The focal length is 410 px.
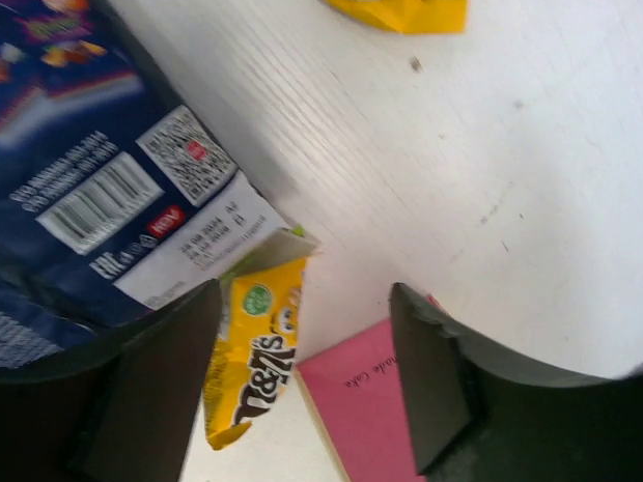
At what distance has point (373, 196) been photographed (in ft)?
0.782

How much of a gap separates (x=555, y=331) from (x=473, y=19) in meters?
0.258

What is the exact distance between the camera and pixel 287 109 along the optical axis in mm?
205

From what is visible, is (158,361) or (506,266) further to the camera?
(506,266)

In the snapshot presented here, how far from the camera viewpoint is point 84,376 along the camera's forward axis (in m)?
0.063

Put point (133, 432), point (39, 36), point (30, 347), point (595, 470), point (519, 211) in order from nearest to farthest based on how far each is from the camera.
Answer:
point (595, 470)
point (133, 432)
point (39, 36)
point (30, 347)
point (519, 211)

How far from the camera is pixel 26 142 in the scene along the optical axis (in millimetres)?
130

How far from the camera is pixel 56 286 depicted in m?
0.149

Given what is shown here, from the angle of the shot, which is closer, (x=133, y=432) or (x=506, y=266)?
(x=133, y=432)

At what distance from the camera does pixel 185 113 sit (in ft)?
0.527

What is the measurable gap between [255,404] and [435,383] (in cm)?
17.0

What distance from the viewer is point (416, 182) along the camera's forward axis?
24.2 cm

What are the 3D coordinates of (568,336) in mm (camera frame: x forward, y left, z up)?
(346, -214, -82)

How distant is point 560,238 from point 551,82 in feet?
0.377

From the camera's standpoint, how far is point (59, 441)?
60mm

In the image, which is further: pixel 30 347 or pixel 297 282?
pixel 297 282

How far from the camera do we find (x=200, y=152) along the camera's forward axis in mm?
161

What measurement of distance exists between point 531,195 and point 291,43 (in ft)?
0.603

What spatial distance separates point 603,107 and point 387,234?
161 mm

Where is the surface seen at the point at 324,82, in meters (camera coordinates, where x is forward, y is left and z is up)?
(0.204, -0.001, 0.080)

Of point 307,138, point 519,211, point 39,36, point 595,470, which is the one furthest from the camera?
point 519,211

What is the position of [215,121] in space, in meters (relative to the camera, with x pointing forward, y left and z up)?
(0.198, 0.052, 0.058)

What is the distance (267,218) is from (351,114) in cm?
7.6
